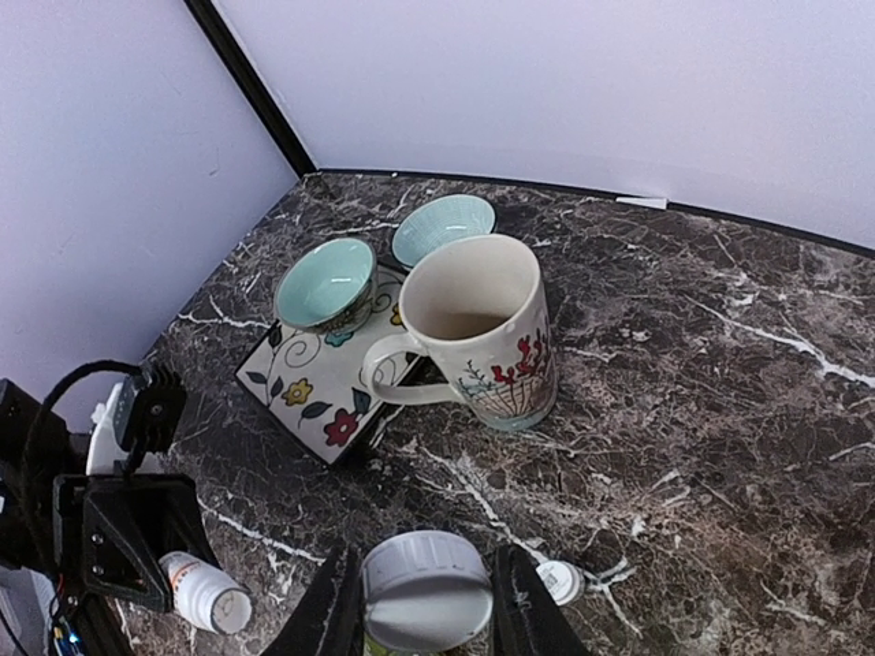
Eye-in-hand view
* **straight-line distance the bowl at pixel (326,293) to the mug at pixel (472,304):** 212 mm
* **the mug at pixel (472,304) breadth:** 102 mm
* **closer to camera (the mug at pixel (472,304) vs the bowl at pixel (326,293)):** the mug
